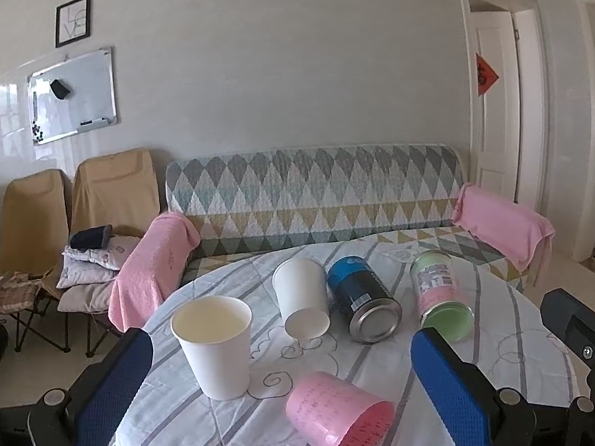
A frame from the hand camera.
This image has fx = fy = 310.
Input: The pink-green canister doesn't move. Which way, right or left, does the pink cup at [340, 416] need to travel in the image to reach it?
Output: Right.
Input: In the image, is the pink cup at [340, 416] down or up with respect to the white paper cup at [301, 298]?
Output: Down.
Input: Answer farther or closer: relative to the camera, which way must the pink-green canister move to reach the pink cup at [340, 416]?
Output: Closer.
